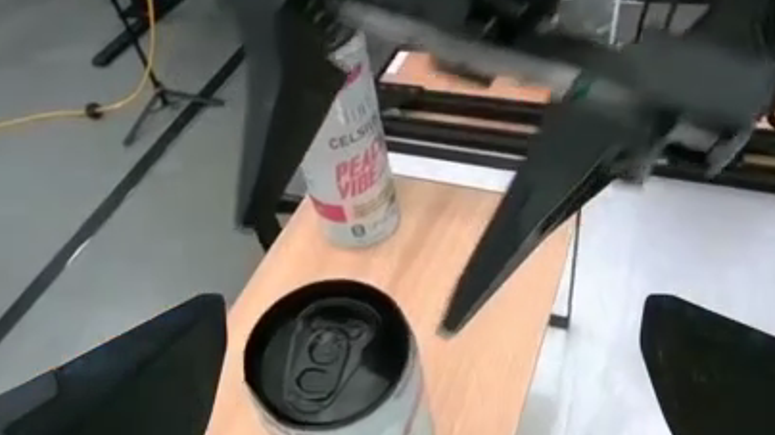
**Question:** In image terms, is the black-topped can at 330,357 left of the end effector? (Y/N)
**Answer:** Y.

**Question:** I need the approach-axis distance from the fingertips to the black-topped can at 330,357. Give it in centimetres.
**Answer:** 8 centimetres along the approach axis.

